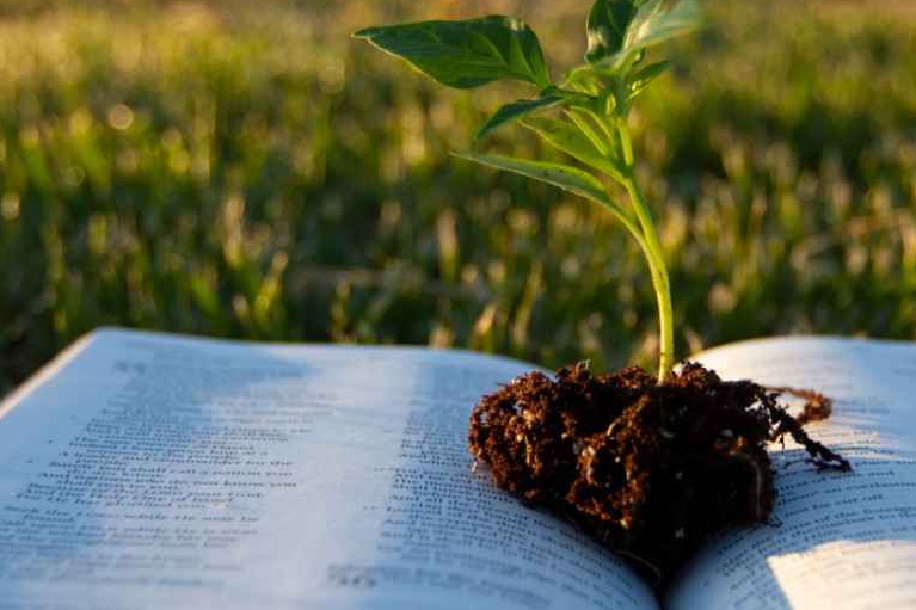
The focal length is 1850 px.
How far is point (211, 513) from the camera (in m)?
0.45
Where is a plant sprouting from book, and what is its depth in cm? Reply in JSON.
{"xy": [629, 414], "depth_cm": 45.2}
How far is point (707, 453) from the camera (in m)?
0.45
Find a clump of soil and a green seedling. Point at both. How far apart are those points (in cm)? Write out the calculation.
Clump of soil: at (644, 455), depth ≈ 44.9 cm
Green seedling: at (573, 94), depth ≈ 44.3 cm
Offset in the image plane ≈ 8.8 cm
Depth offset = 44.9 - 44.3 = 0.6 cm
Straight-line distance = √(offset in the image plane² + depth offset²) = √(8.8² + 0.6²) = 8.8 cm
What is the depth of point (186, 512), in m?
0.45
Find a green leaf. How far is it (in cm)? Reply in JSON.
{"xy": [466, 50], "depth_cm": 45.1}
